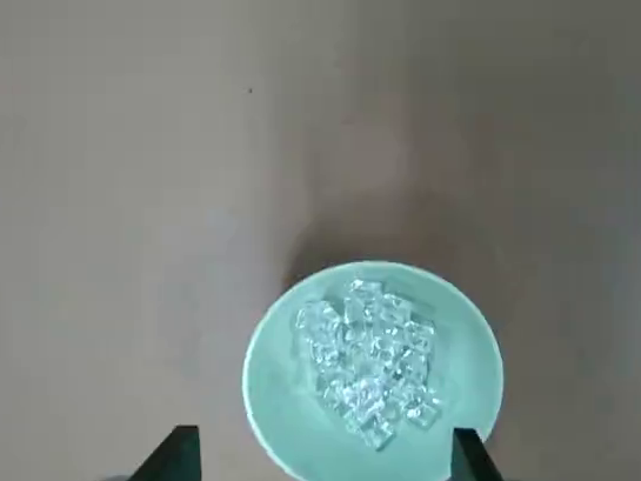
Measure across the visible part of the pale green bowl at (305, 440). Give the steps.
Real size: about 13.7 cm
Edges: (285, 470), (457, 289)
Size in pixels = sqrt((457 - 285)^2 + (470 - 289)^2) = 250 px
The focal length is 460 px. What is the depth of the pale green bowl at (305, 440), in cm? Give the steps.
Distance from the camera = focal length * real size / size in pixels = 460 * 13.7 / 250 = 25.2 cm
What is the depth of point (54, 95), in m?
0.252
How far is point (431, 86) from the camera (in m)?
0.251
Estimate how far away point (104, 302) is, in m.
0.278
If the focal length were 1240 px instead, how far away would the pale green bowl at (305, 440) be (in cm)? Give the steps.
Distance from the camera = focal length * real size / size in pixels = 1240 * 13.7 / 250 = 68.0 cm
